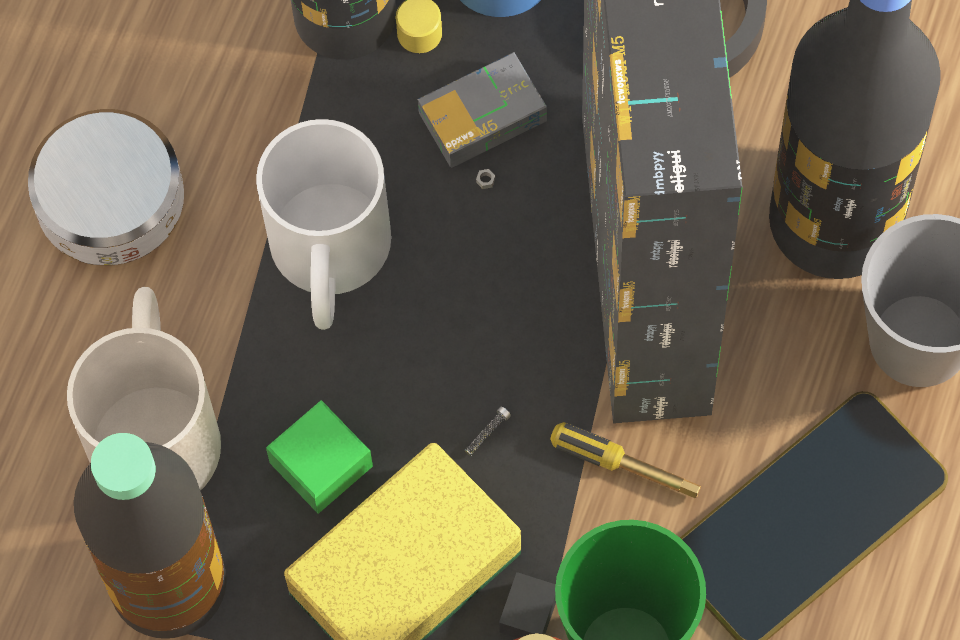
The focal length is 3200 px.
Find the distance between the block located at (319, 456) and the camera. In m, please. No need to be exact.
1.7 metres
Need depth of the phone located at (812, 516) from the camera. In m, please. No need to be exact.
1.7 metres
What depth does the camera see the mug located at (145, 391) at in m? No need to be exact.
1.8 metres
